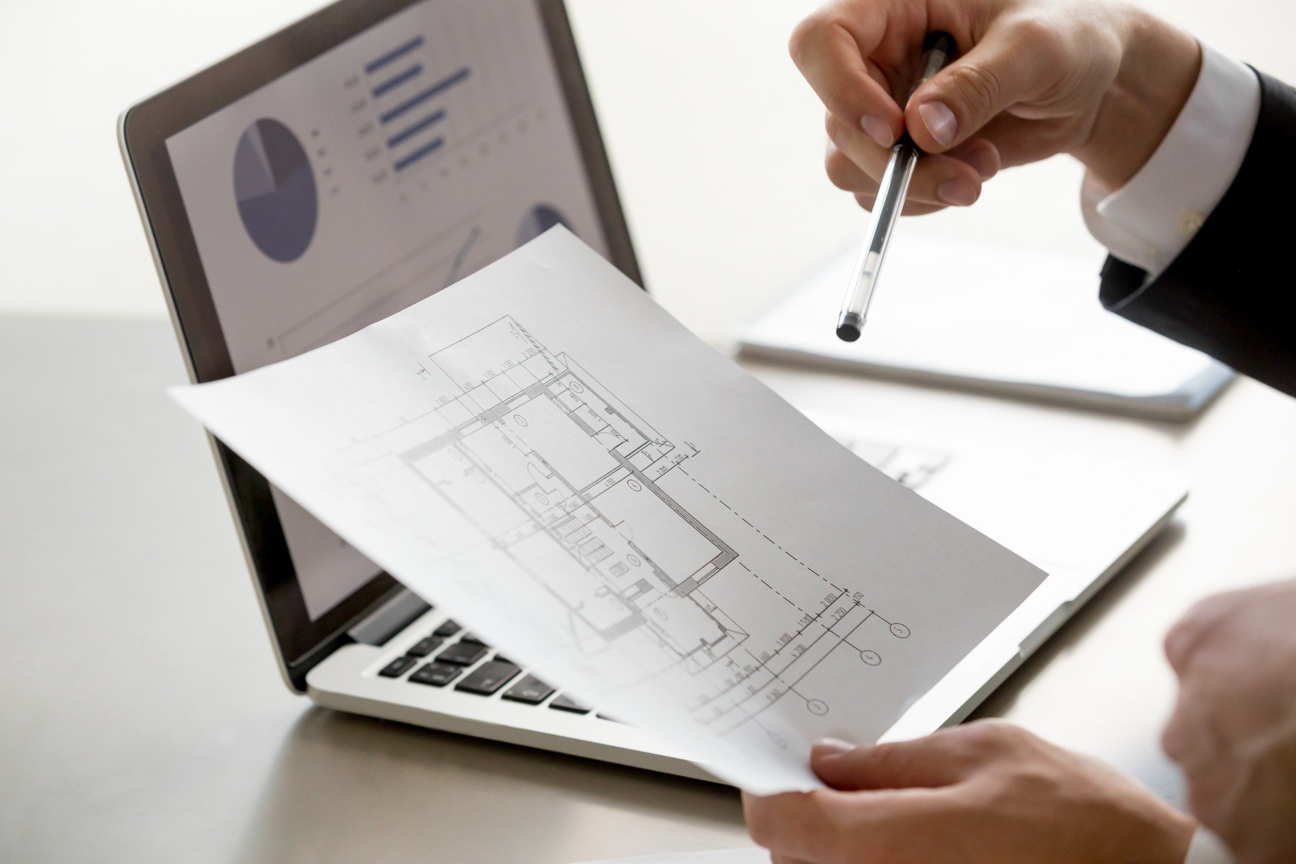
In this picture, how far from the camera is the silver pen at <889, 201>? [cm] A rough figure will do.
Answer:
63 cm
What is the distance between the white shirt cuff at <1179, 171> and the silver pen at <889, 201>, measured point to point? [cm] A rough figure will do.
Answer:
18 cm
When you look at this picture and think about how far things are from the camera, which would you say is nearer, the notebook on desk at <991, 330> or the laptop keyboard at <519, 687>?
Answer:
the laptop keyboard
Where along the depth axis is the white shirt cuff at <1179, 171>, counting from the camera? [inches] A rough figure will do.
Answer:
30 in
